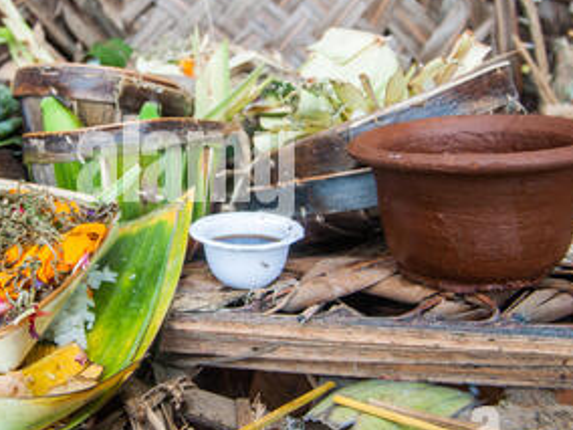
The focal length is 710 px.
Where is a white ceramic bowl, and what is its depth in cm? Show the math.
Position in the image: (247, 245)
Edge pixels: (192, 237), (297, 241)
Apparent size = √((297 - 192)² + (241 - 237)²) = 105 px
True size ≈ 7.2 cm
Distance from the camera = focal length × true size / apparent size = 710 × 7.2 / 105 = 48.7 cm
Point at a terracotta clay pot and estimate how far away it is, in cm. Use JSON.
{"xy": [481, 194], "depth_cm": 41.5}
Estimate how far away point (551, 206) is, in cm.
41.9
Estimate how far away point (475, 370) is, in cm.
41.5
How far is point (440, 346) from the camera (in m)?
0.417
